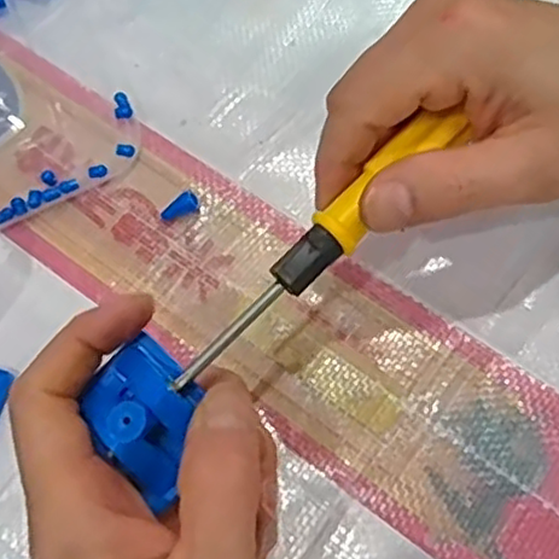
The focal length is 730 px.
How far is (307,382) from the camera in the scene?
0.287 m

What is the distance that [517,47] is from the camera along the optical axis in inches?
8.16

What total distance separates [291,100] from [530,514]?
0.193 metres

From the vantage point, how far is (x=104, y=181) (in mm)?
316

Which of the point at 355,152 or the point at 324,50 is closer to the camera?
the point at 355,152

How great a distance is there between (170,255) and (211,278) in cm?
2.0

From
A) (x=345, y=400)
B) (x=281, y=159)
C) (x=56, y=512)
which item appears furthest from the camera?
(x=281, y=159)

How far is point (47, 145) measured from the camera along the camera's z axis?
12.76 inches

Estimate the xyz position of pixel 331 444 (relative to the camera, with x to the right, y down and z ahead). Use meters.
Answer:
(0.020, 0.059, 0.281)

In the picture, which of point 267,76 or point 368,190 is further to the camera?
point 267,76

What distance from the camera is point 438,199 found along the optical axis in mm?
219

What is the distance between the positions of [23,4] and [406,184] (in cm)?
23.5

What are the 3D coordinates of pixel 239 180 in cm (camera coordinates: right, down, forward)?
(-1.7, -4.3, 31.6)

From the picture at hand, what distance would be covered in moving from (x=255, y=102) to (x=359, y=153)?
0.368 ft

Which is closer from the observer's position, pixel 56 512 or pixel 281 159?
pixel 56 512

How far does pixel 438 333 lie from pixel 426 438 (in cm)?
3.9

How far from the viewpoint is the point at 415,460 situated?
0.911 ft

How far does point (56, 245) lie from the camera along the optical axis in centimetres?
31.2

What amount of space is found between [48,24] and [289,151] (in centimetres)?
13.7

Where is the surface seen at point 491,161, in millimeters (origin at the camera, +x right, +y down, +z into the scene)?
(65, -36, 215)

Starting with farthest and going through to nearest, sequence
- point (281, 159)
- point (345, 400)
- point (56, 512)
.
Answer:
1. point (281, 159)
2. point (345, 400)
3. point (56, 512)

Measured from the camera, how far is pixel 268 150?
319mm

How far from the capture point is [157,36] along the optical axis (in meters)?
0.342
